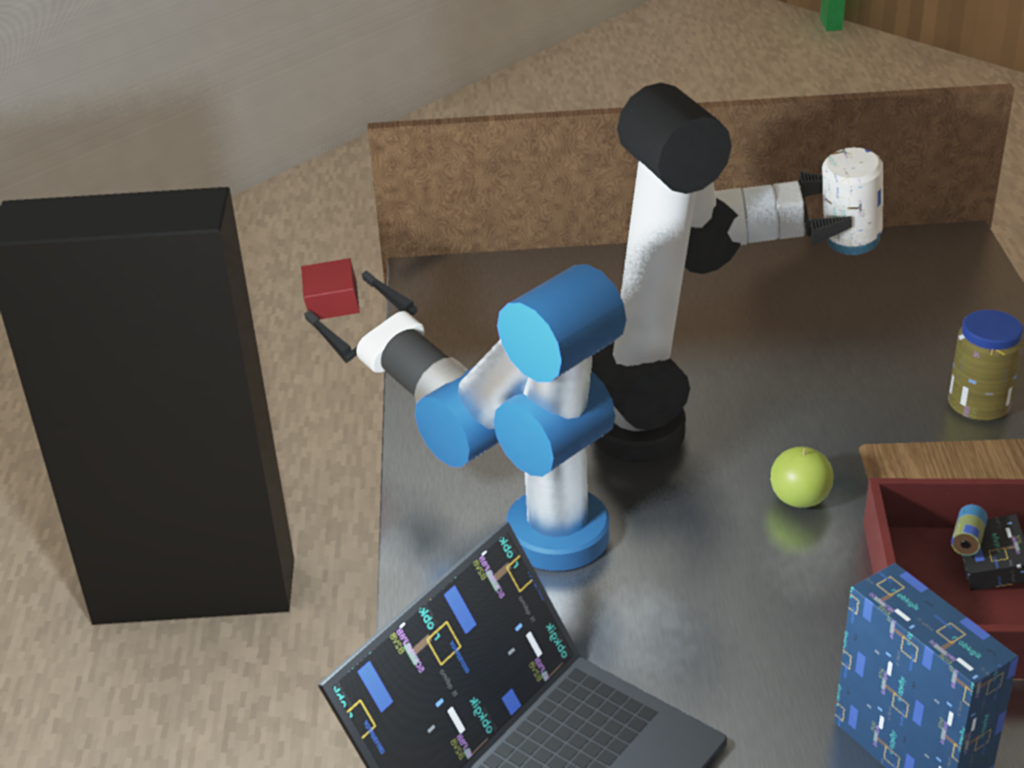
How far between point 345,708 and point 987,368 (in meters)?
1.00

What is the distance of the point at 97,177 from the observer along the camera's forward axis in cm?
373.5

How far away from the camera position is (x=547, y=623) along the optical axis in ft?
5.56

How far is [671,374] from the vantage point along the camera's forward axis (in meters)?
1.96

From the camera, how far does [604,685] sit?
1681mm

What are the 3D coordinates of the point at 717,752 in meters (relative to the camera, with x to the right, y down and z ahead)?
(0.220, 0.394, 1.603)

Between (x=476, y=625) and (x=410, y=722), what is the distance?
0.437 feet

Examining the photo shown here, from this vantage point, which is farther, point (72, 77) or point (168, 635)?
point (72, 77)

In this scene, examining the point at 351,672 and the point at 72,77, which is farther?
the point at 72,77

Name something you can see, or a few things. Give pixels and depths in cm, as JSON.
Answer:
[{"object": "block", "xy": [330, 288], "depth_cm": 200.5}]

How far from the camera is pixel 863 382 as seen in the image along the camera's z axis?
84.22 inches

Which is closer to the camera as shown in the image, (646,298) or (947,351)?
(646,298)

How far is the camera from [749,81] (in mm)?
4512

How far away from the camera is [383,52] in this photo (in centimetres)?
426.7

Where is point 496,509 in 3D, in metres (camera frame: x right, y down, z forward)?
(-0.020, 0.163, 1.951)

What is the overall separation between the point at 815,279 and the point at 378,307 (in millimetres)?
1467

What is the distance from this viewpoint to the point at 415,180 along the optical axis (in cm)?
238.9

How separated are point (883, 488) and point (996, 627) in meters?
0.26
